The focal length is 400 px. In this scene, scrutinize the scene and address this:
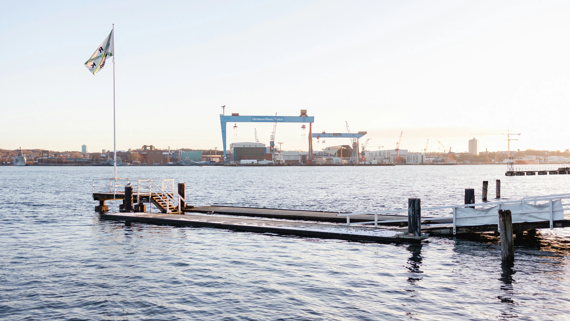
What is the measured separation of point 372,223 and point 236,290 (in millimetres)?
12977

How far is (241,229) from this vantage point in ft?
74.9

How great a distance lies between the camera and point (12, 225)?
26.7 meters

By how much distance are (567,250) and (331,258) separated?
10978 millimetres

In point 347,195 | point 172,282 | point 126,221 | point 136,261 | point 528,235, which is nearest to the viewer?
point 172,282

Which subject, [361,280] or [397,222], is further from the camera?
[397,222]

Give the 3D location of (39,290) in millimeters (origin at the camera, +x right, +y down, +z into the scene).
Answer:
(-7648, 4044, 12547)

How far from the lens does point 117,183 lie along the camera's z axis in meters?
73.1

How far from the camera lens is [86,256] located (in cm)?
1725

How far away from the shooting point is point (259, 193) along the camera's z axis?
57.5 m

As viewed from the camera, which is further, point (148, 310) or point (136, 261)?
point (136, 261)

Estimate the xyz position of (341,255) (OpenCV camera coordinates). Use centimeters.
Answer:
(237, 401, 1695)

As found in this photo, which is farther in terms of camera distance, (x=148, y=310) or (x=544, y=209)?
(x=544, y=209)

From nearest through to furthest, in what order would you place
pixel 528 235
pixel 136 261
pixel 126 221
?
pixel 136 261
pixel 528 235
pixel 126 221

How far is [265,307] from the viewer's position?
11.1 metres

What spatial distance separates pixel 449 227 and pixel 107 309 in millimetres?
16150

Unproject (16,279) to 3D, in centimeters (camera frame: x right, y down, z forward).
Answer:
(-917, 405, 1376)

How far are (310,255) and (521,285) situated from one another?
7773 millimetres

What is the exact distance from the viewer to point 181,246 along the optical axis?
1914cm

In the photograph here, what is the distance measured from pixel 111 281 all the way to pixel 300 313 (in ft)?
22.7

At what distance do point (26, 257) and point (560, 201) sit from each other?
2328cm

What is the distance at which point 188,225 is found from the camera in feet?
80.9

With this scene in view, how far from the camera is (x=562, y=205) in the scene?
704 inches
